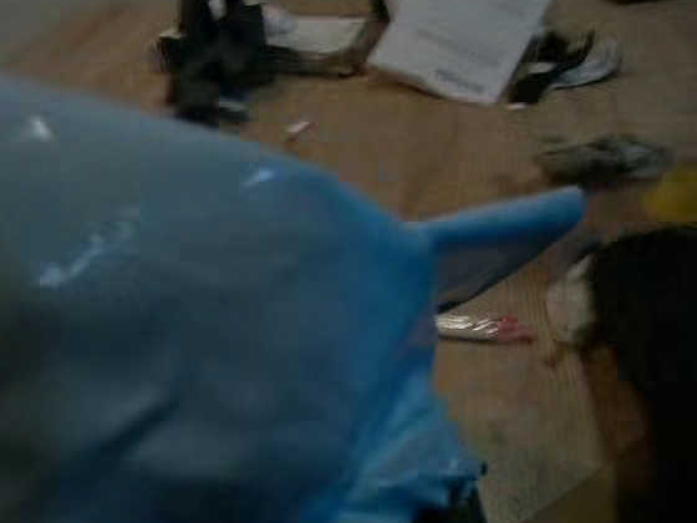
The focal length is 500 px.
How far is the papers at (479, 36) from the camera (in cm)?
37.9
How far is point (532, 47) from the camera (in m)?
0.380
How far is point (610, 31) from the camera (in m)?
0.407
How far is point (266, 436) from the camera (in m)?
0.063
